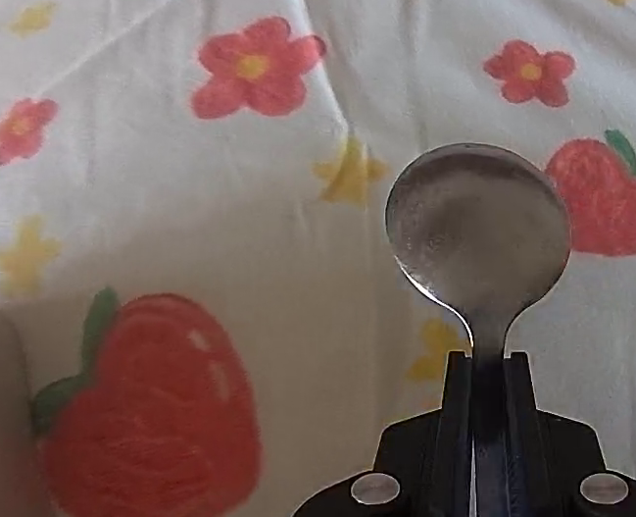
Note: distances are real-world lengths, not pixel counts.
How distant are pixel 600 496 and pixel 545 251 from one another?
7.5 centimetres

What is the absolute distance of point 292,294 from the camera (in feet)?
0.62

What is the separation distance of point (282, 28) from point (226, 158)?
6.8 cm

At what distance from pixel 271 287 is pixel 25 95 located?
159 mm

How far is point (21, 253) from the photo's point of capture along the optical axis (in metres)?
0.21

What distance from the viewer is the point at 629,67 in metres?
0.21

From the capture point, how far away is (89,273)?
204 mm

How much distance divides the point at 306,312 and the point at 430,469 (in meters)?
0.10

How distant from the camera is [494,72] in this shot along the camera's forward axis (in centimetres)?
21.8

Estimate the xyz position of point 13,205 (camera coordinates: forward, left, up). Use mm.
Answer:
(223, 126, 19)

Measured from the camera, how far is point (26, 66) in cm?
25.9

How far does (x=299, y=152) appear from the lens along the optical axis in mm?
213

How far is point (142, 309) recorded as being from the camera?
0.20 m

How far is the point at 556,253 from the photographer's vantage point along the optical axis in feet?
0.44

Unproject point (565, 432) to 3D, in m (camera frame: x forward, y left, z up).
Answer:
(0.091, -0.040, -0.030)

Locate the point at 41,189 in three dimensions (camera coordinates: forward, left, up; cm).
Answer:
(22.4, 11.3, 2.5)

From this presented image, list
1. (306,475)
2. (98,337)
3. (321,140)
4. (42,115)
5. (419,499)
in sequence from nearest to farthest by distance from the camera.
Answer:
1. (419,499)
2. (306,475)
3. (98,337)
4. (321,140)
5. (42,115)

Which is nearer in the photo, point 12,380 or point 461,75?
point 12,380

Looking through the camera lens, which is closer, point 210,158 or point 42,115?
point 210,158

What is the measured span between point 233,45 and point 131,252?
0.320 feet

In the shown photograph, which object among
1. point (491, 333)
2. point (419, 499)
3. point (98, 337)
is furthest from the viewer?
point (98, 337)

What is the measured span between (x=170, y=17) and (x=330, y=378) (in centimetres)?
18.0
